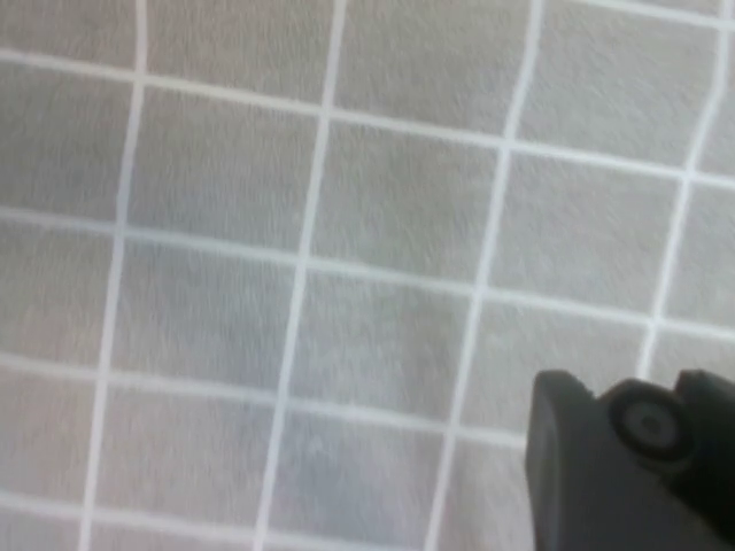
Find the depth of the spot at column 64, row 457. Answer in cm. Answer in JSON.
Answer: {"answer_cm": 20.1}
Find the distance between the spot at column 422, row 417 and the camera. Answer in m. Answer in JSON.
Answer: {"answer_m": 0.199}
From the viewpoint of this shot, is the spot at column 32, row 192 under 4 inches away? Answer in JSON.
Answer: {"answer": false}
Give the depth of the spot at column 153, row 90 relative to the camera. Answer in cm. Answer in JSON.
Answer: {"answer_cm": 18.5}
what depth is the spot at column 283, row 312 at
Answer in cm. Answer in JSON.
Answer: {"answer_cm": 19.4}
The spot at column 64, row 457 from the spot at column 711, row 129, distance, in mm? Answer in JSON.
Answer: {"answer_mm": 201}
